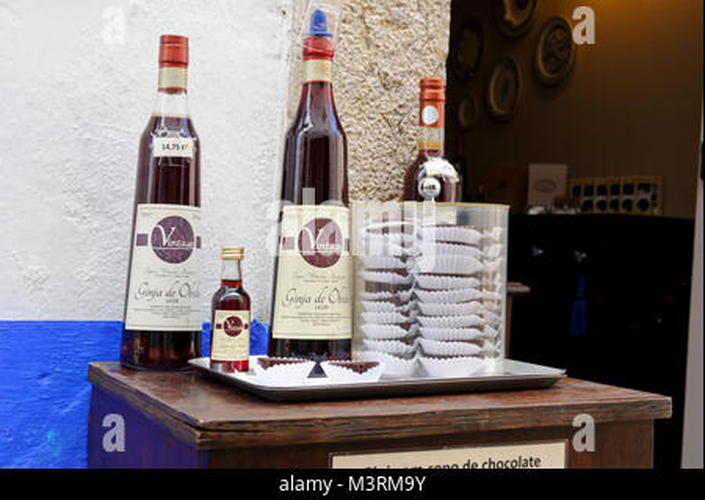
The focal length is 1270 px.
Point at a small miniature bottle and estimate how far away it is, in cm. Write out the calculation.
Pixel: (231, 317)
Edge pixels: (229, 372), (232, 246)
Apparent size = sqrt((232 - 229)^2 + (372 - 246)^2) = 126 px
Real size: about 12.2 cm
Distance from the camera = focal length * real size / apparent size = 1270 * 12.2 / 126 = 123.0 cm
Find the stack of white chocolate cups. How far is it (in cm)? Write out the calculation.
Pixel: (459, 300)
Edge pixels: (458, 375), (459, 226)
Apparent size = sqrt((459 - 458)^2 + (375 - 226)^2) = 149 px
Real size: about 14.8 cm
Distance from the camera = focal length * real size / apparent size = 1270 * 14.8 / 149 = 126.1 cm
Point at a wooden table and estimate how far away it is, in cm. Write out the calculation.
Pixel: (351, 428)
Edge pixels: (88, 423), (666, 414)
Apparent size = sqrt((666 - 88)^2 + (423 - 414)^2) = 578 px
Real size: about 51.4 cm
Distance from the camera = focal length * real size / apparent size = 1270 * 51.4 / 578 = 112.9 cm
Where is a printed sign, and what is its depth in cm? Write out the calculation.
Pixel: (462, 456)
Edge pixels: (331, 463), (566, 453)
Apparent size = sqrt((566 - 331)^2 + (463 - 453)^2) = 235 px
Real size: about 21.3 cm
Distance from the camera = focal length * real size / apparent size = 1270 * 21.3 / 235 = 115.1 cm
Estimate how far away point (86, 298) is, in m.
1.42
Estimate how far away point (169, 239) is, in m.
1.31
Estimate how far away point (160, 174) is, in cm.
131.4
